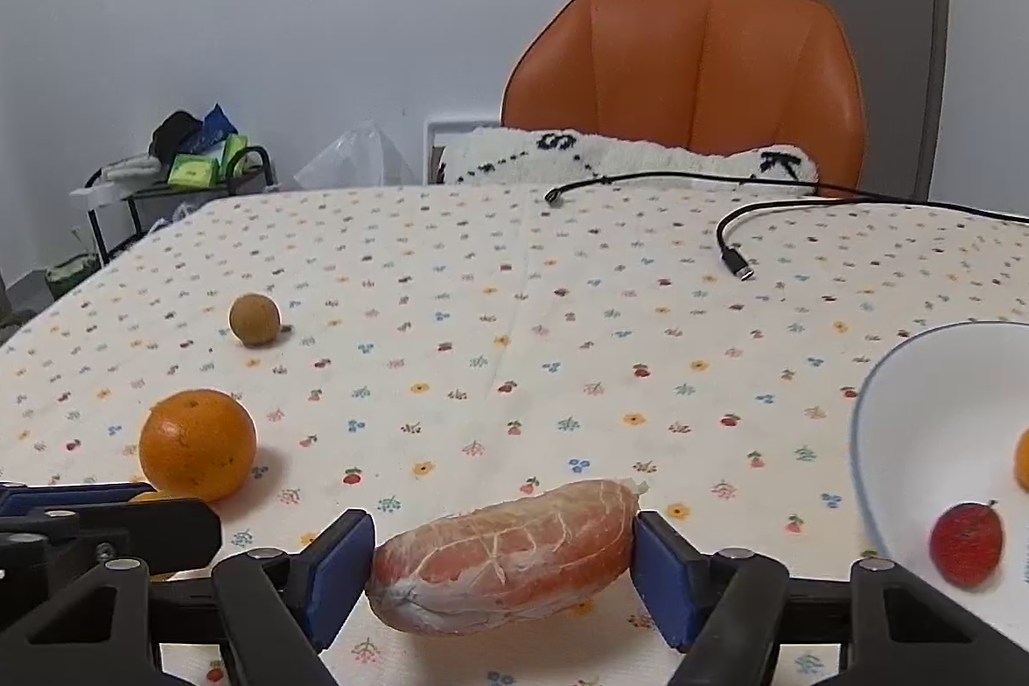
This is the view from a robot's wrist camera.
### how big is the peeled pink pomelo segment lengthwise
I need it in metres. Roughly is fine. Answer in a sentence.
The longest visible dimension of the peeled pink pomelo segment is 0.06 m.

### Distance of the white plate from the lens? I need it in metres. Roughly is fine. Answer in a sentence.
Looking through the camera, the white plate is about 0.19 m away.

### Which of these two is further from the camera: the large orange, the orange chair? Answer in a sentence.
From the camera's viewpoint, the farther of the large orange and the orange chair is the orange chair.

